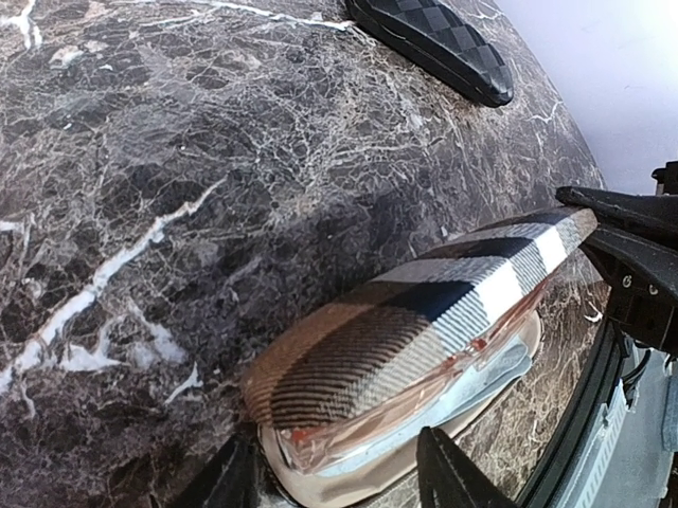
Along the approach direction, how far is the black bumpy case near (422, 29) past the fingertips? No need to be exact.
19 centimeters more.

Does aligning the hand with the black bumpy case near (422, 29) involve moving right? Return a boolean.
true

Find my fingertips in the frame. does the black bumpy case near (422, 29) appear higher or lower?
The black bumpy case near (422, 29) is higher in the frame.

